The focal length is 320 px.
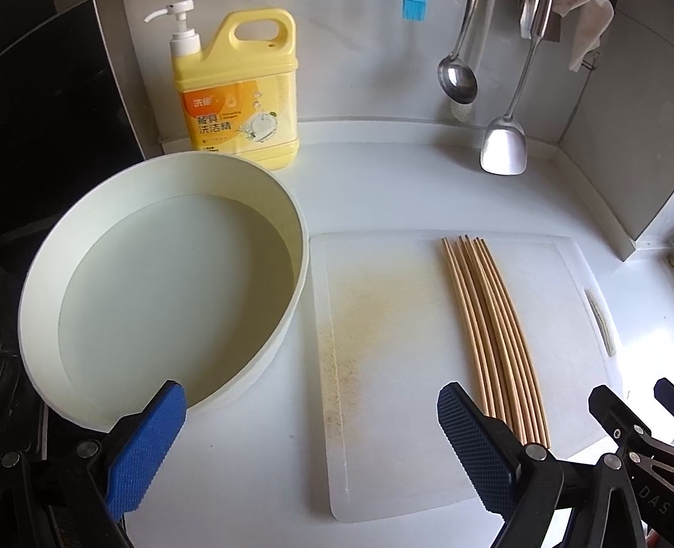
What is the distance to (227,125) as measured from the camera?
0.32 metres

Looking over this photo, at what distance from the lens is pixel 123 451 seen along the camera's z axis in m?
0.06

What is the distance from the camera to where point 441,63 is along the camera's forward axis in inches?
12.81

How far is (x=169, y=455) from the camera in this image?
0.20 m

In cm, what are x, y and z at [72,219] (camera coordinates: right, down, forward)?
(-29.1, -6.8, 25.5)

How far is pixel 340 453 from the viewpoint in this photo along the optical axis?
21.5cm

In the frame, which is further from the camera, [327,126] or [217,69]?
[327,126]

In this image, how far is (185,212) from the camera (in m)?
0.32

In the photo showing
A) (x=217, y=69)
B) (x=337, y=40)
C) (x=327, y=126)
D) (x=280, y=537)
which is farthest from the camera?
(x=327, y=126)

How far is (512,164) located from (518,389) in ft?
1.20

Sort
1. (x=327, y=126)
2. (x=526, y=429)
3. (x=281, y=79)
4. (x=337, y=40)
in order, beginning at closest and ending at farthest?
(x=526, y=429)
(x=281, y=79)
(x=337, y=40)
(x=327, y=126)

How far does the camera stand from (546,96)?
1.378 feet

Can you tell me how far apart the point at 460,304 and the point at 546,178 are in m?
0.40

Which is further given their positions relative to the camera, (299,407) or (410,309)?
(410,309)

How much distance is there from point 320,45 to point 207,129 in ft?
0.62

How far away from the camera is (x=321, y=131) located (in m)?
0.44

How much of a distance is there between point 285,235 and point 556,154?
60.7 cm

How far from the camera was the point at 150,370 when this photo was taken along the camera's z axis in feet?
0.73

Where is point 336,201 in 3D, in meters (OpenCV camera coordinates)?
(0.000, -0.089, 0.380)

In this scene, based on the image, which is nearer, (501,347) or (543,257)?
(501,347)

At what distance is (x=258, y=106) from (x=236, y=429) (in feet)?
1.10

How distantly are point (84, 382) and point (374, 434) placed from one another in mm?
263

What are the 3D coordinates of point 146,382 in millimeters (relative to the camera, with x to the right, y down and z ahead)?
(-158, 89, 216)
